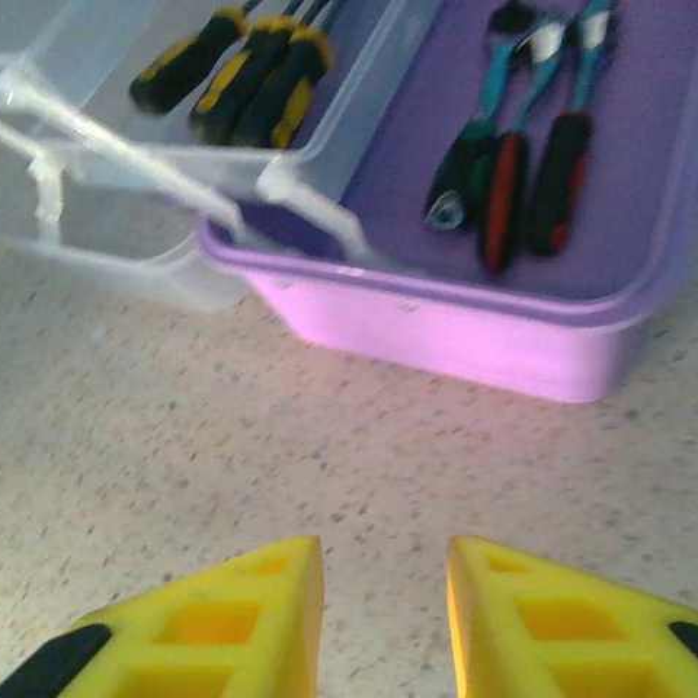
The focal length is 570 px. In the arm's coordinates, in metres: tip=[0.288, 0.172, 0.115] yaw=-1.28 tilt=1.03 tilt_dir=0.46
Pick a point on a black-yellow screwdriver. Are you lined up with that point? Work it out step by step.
Black-yellow screwdriver: pixel (181, 69)
Where the gripper would land if lowered vertically: (475, 629)
Offset right in the image ≈ -0.085 m
Offset up in the image ≈ 0.194 m
Image right, in the arm's axes = (cos(yaw), sin(yaw)) = (cos(-1.28), sin(-1.28)) = (0.287, -0.958)
Image up, in the arm's axes = (-sin(yaw), cos(yaw)) = (0.958, 0.287)
Move = offset right × image right + offset up × image up = -0.085 × (0.287, -0.958) + 0.194 × (0.958, 0.287) = (0.161, 0.137) m
Target = tip + move = (0.288, 0.172) + (0.161, 0.137) = (0.449, 0.309) m
Distance to move = √(0.161² + 0.137²) = 0.211 m
Lined up (within 0.02 m)? 0.211 ≥ 0.02, so no
